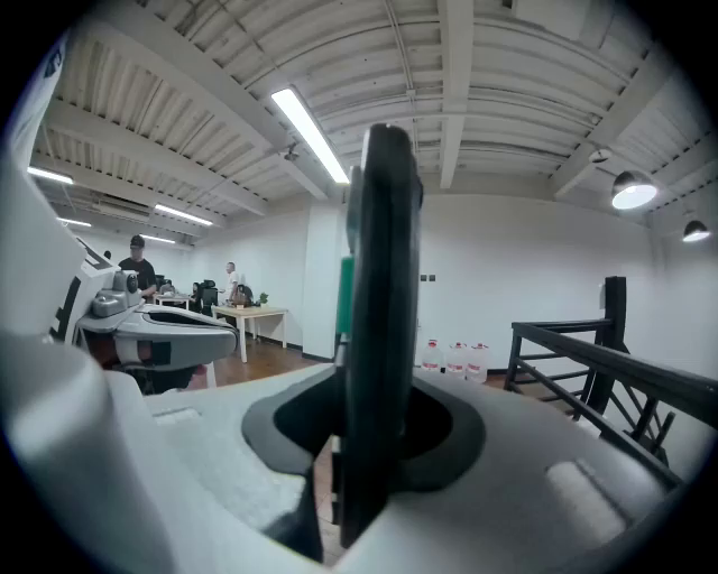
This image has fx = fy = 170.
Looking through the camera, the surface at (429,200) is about 214 centimeters away.
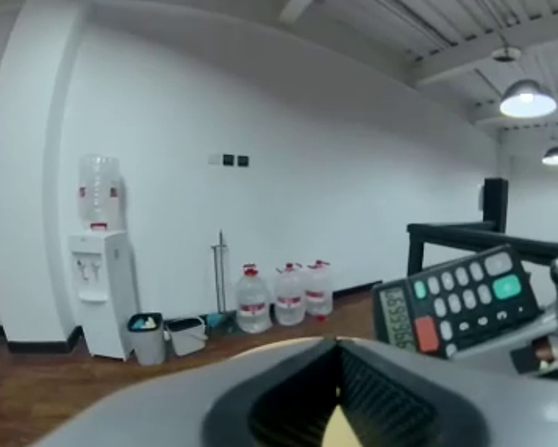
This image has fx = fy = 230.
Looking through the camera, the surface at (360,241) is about 232 centimeters away.
